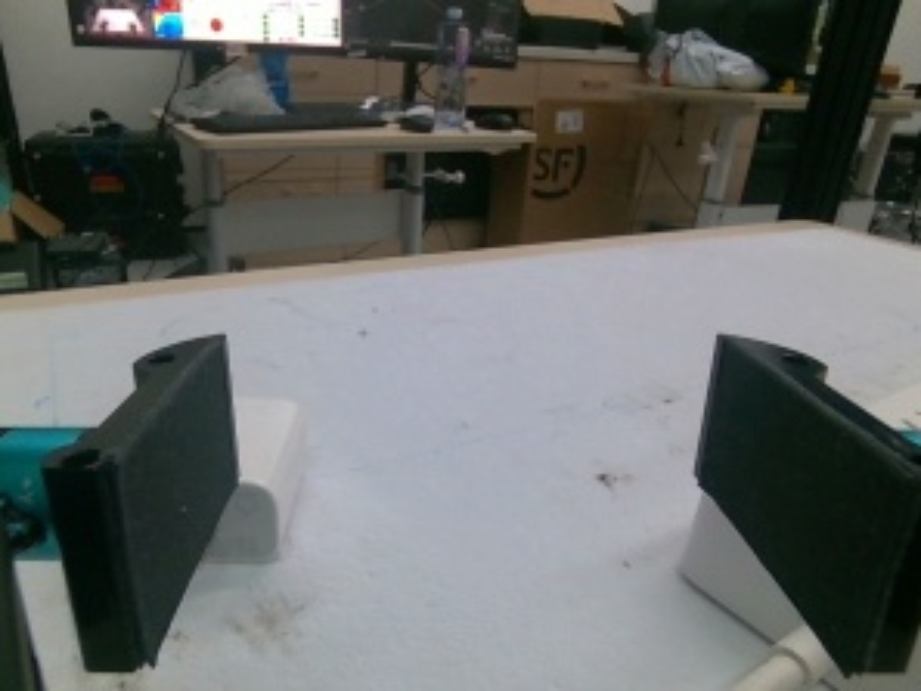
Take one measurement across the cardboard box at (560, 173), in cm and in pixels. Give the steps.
True size ≈ 59.0 cm
Edges: (494, 173), (637, 173)
Size in pixels = 637 - 494 = 143 px
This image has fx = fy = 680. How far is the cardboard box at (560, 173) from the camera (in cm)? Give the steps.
Depth = focal length · true size / size in pixels = 680 · 59.0 / 143 = 280.6 cm
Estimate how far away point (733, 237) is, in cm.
58.4
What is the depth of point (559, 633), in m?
0.172
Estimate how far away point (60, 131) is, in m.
2.492
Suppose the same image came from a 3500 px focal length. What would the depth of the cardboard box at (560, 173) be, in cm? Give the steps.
Depth = focal length · true size / size in pixels = 3500 · 59.0 / 143 = 1444.1 cm
